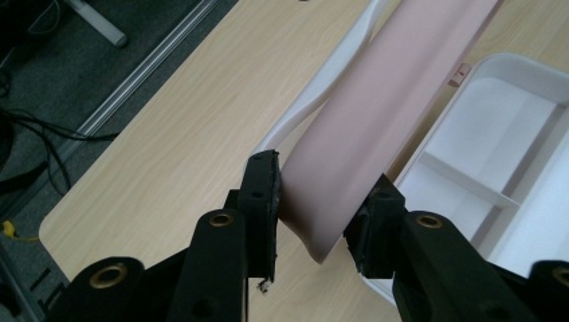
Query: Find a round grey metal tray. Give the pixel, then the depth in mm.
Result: Not in this picture
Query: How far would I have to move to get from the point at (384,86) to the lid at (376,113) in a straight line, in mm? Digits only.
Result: 9
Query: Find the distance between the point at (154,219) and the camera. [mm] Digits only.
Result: 392
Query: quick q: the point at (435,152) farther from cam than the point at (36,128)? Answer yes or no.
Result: No
